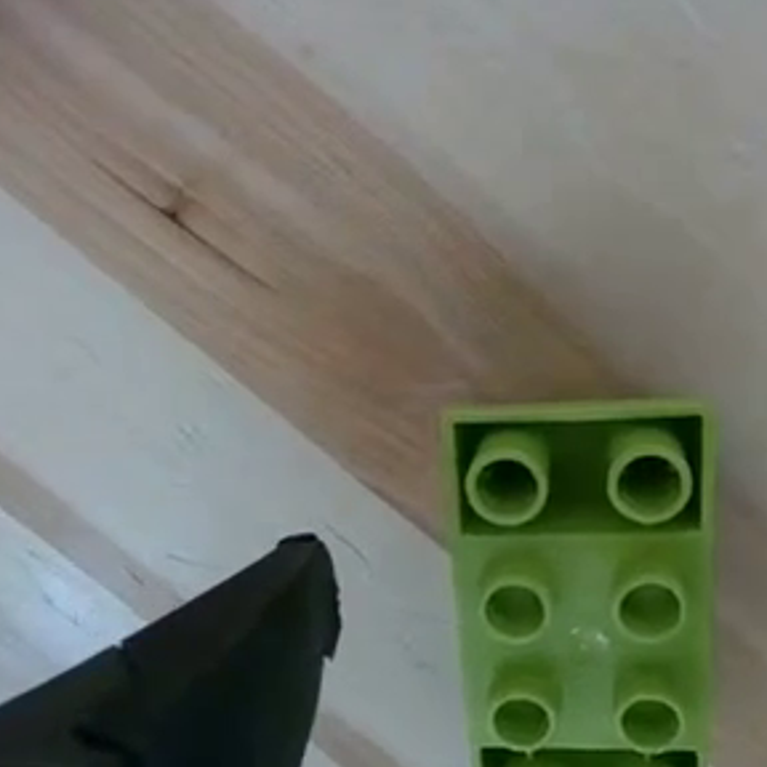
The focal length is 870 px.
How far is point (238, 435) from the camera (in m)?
0.127
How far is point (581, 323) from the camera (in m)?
0.116
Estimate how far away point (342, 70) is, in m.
0.109
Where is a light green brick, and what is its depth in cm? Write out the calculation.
Pixel: (579, 624)
Edges: (459, 632), (712, 622)
Apparent size = sqrt((712 - 459)^2 + (632 - 622)^2) = 253 px
Physical size ≈ 3.2 cm
Depth = focal length * physical size / apparent size = 870 * 3.2 / 253 = 11.0 cm
